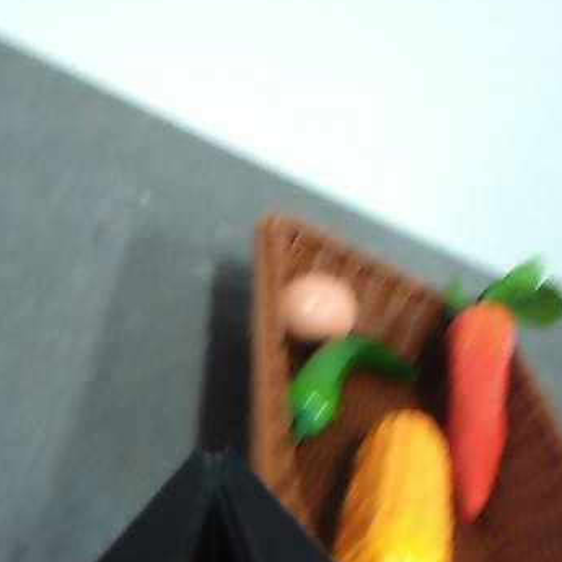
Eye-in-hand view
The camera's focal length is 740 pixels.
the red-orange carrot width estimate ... 1.3 inches
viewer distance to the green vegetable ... 15.9 inches
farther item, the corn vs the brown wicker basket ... the brown wicker basket
